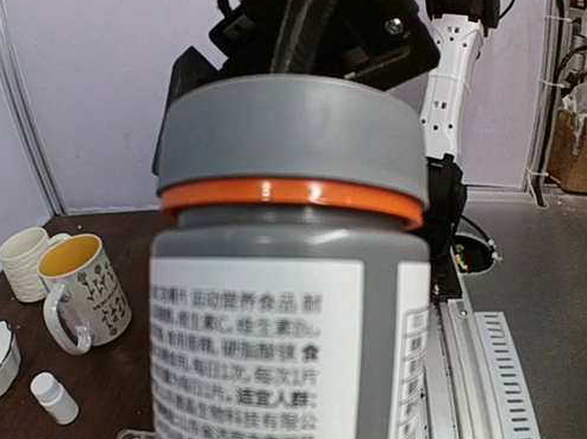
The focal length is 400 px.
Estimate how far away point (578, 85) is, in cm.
52.6
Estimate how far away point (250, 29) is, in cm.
16.7
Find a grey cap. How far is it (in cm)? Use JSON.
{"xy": [263, 125], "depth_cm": 5.2}
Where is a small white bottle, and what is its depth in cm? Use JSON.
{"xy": [47, 389], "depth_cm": 35.0}
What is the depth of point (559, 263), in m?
0.489
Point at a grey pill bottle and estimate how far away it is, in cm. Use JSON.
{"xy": [291, 280], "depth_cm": 5.1}
